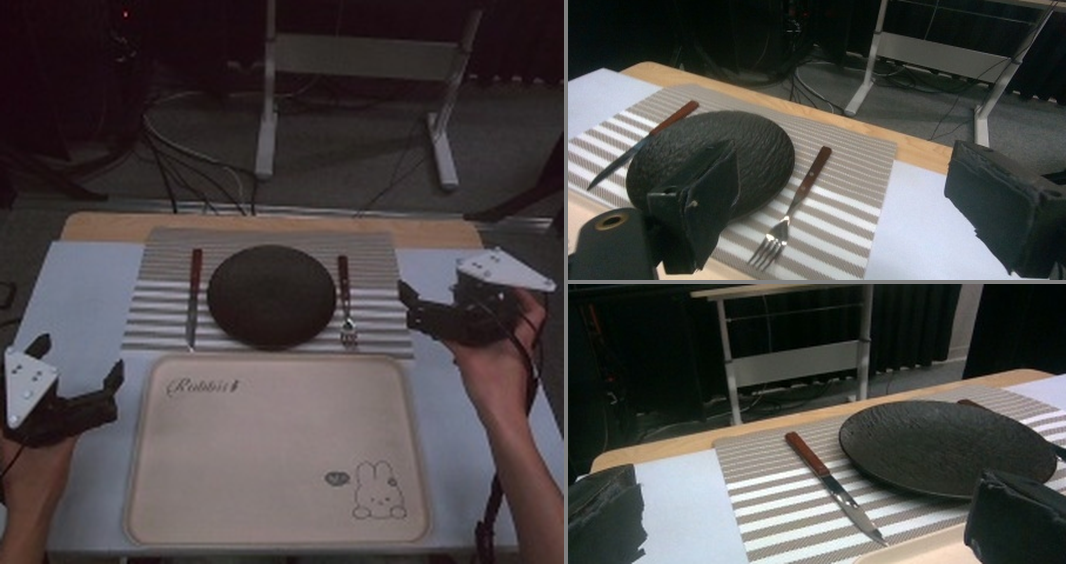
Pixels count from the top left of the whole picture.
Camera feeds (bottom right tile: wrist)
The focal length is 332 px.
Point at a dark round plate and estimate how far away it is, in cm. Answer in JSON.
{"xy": [943, 443], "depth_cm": 37.5}
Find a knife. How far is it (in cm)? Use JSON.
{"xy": [835, 485], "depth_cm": 33.2}
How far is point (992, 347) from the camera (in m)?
1.365
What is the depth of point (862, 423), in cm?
40.9
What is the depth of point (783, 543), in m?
0.277
